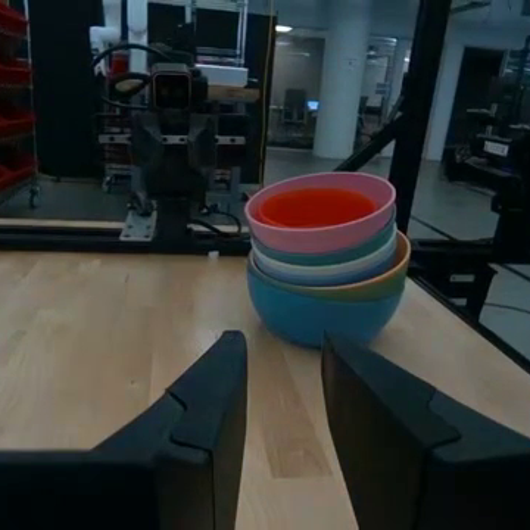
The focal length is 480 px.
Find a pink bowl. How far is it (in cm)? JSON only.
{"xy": [336, 237], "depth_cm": 42.6}
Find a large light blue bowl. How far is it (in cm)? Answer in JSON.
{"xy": [296, 315], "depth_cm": 47.2}
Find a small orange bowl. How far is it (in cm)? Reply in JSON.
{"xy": [309, 206], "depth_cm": 53.8}
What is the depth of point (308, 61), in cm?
534.4
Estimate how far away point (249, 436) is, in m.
0.365
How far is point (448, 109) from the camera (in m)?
5.282
